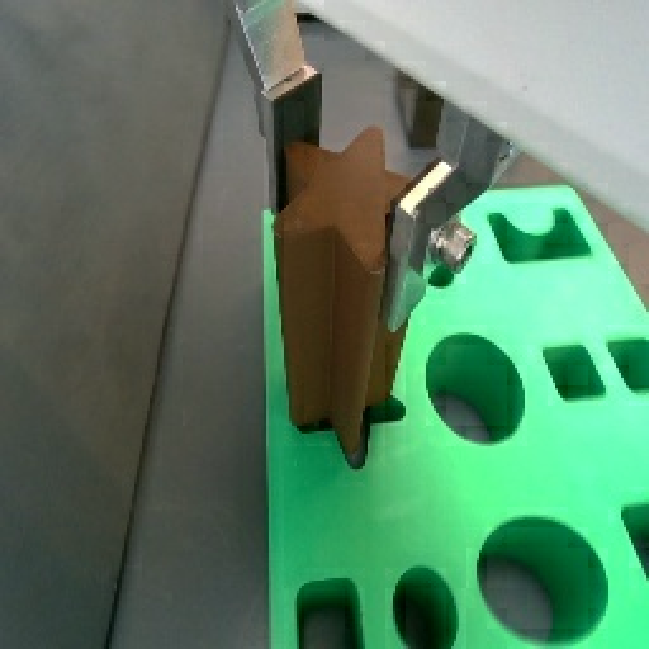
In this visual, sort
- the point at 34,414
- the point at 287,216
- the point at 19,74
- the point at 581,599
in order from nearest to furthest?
the point at 287,216, the point at 581,599, the point at 34,414, the point at 19,74

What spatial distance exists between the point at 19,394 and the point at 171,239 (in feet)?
0.481

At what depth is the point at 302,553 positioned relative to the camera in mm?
176

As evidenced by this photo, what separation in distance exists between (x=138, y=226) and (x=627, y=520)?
33.3 centimetres

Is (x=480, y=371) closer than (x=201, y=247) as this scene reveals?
Yes

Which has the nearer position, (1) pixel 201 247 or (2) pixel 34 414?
(2) pixel 34 414

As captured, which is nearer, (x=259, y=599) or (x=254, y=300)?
(x=259, y=599)

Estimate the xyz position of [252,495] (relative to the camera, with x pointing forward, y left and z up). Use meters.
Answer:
(0.238, 0.039, -0.076)

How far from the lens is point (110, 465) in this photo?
0.228 m

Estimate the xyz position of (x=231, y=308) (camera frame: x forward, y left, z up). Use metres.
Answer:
(0.305, 0.065, 0.011)

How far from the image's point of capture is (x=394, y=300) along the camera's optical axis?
4.74 inches

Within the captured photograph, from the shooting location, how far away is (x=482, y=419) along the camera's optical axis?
0.256 meters

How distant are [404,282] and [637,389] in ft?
0.690

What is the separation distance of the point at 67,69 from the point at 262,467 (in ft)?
0.857

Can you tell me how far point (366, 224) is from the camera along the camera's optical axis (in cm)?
12.5

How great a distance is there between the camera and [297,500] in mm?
187

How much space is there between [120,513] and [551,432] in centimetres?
23.7

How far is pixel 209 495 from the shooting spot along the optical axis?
0.781 ft

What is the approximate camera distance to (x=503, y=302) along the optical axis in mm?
241

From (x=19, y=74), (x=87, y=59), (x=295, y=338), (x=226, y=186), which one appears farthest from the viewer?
(x=226, y=186)

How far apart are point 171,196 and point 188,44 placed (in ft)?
0.576

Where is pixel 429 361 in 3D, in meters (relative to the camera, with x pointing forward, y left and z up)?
(0.230, -0.065, -0.015)

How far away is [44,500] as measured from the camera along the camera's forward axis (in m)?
0.197
